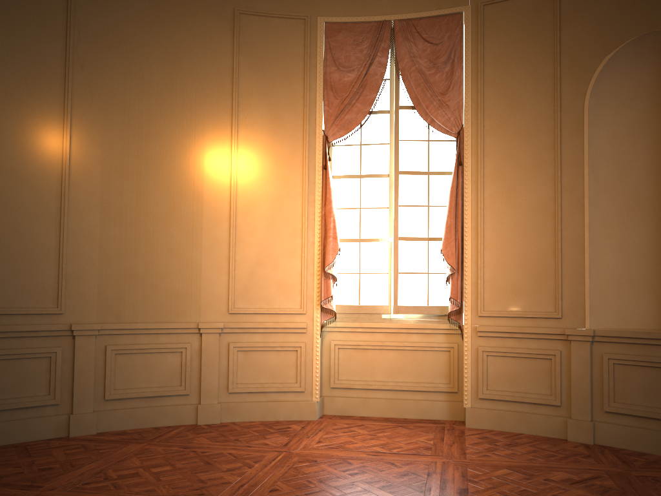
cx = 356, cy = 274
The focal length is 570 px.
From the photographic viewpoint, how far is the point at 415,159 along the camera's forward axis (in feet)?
17.7

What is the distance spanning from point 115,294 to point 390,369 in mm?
2531

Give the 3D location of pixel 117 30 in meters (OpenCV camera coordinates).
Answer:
(-2.04, -2.07, 4.87)

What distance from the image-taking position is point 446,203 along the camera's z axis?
5375 millimetres

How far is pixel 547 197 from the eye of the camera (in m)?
4.78

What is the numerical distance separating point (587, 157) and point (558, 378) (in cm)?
180

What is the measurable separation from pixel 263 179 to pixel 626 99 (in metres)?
3.20

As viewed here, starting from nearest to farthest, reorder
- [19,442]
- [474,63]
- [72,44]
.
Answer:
1. [19,442]
2. [72,44]
3. [474,63]

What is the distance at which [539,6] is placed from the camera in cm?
489

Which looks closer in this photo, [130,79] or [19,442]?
[19,442]

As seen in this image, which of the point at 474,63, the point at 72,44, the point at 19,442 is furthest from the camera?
the point at 474,63

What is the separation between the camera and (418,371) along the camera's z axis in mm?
5376

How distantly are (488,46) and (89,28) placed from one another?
3.40 metres

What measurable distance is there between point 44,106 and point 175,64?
116 cm

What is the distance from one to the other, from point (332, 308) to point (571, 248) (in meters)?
2.15

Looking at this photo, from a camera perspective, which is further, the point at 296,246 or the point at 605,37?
the point at 296,246

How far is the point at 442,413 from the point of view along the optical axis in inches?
208

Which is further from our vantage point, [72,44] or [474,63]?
[474,63]

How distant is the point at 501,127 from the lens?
501 cm

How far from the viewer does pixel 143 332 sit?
4.88 meters

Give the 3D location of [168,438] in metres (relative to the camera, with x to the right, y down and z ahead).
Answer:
(-1.48, 1.29, 4.51)

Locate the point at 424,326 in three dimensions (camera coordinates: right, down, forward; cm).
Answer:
(63, 48, 534)

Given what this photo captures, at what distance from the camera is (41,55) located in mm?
4516
